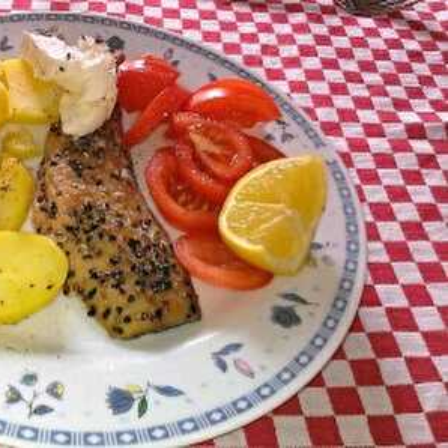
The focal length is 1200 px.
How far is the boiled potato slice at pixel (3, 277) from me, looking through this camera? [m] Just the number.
0.50
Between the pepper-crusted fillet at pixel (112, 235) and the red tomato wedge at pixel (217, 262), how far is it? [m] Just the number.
0.05
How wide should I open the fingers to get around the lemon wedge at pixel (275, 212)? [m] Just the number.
0.04
